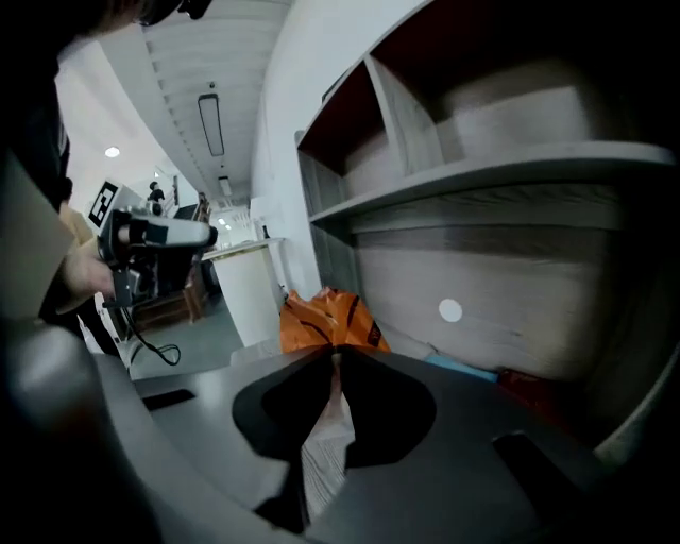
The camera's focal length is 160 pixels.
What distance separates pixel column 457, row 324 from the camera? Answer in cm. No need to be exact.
Pixel column 457, row 324 is at a depth of 27cm.

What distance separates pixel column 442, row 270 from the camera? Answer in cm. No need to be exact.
Pixel column 442, row 270 is at a depth of 28cm.

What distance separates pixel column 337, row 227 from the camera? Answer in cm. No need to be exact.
Pixel column 337, row 227 is at a depth of 47cm.

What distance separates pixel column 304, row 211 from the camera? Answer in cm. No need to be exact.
Pixel column 304, row 211 is at a depth of 80cm.

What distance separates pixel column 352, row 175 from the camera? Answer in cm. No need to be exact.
Pixel column 352, row 175 is at a depth of 42cm.

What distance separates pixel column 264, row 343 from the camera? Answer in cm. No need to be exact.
Pixel column 264, row 343 is at a depth of 45cm.

